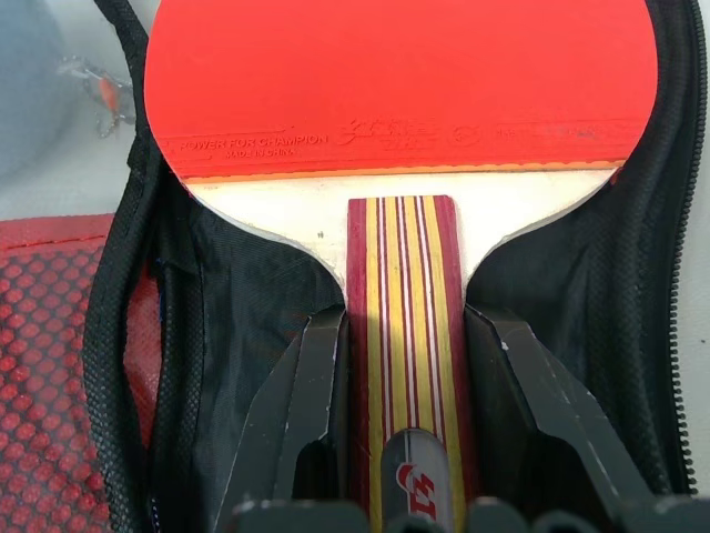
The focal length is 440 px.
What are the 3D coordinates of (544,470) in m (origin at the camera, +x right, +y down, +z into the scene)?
(0.027, 0.029, 0.061)

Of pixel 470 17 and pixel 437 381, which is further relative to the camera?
pixel 470 17

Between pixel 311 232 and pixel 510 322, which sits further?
pixel 311 232

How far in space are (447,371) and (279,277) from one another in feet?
0.186

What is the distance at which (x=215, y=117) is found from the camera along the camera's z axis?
0.111 meters

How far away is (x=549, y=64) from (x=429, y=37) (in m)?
0.032

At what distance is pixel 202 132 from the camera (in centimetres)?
11.0

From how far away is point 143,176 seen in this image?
12.6cm

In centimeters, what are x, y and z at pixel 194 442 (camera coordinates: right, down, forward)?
(-3.7, 4.2, 10.3)

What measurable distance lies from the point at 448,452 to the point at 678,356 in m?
0.069

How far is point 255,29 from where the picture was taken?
0.379ft

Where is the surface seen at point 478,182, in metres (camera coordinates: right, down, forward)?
(0.031, -0.020, 0.105)

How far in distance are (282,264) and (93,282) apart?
50 mm

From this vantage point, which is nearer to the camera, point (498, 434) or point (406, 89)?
point (498, 434)

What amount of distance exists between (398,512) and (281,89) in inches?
3.92

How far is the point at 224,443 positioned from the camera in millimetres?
103

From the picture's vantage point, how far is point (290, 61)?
114 mm

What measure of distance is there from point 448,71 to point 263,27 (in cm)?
5.0

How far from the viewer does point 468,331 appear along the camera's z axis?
8.6cm

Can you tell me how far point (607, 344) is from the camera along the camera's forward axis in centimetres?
10.5

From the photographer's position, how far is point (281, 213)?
0.348 feet
